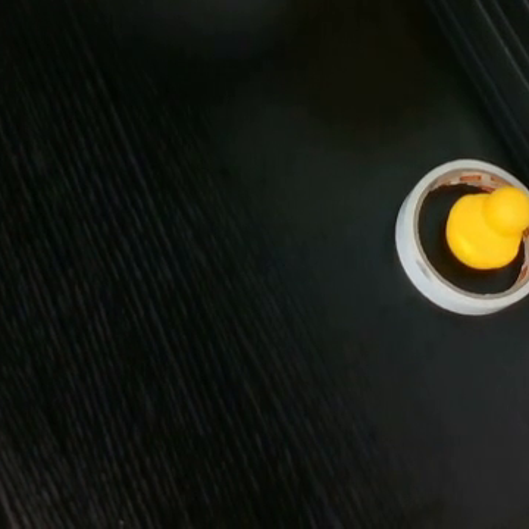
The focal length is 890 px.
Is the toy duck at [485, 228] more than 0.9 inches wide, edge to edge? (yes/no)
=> yes
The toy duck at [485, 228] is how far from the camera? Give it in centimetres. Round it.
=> Close to 52 centimetres.
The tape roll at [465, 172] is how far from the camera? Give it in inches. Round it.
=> I'd say 21 inches.
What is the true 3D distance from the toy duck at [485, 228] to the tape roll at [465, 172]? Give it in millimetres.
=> They're about 42 millimetres apart.
